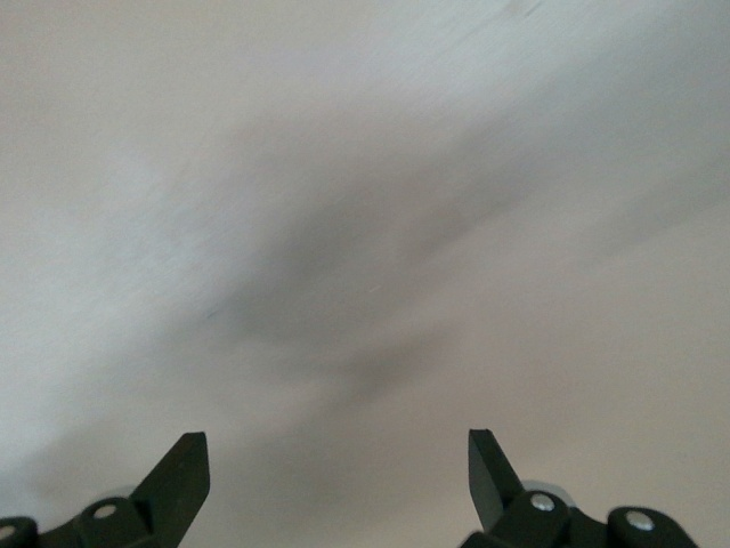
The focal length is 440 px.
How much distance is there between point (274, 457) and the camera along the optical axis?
0.301 meters

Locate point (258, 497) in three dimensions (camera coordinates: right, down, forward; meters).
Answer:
(-0.079, 0.159, 0.315)

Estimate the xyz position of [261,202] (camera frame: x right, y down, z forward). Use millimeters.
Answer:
(-56, -38, 231)

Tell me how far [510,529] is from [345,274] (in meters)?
0.167

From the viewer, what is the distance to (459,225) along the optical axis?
0.218 m

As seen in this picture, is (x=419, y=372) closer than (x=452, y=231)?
No

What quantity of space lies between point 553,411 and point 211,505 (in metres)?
0.249

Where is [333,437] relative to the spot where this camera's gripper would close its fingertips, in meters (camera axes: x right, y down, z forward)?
(-0.012, 0.047, 0.128)

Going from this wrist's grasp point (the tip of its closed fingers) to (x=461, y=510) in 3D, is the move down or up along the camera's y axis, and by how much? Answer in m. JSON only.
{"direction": "down", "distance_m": 0.099}

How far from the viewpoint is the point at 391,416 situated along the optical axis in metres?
0.280

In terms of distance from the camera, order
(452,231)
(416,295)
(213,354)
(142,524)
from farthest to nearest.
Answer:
(213,354) → (416,295) → (452,231) → (142,524)

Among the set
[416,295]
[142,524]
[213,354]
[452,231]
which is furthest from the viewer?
[213,354]

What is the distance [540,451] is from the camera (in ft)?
0.885

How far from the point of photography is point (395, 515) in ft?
1.010

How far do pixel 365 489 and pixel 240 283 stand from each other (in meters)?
0.167

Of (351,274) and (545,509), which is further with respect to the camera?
(351,274)

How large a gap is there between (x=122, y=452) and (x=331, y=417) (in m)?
0.149

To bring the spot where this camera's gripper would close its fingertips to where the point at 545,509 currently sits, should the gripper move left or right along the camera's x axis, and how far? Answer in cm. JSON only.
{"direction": "right", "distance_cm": 5.1}

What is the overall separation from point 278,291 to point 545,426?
177 millimetres

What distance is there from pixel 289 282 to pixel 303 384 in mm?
68

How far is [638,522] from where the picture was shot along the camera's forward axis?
0.306 ft

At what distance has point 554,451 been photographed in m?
0.268

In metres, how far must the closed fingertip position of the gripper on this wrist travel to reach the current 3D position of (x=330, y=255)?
0.105

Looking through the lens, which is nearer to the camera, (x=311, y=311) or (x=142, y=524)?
(x=142, y=524)

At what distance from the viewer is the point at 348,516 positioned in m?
0.315

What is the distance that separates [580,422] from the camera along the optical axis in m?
0.256

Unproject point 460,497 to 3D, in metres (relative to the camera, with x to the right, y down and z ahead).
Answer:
(0.061, 0.147, 0.292)
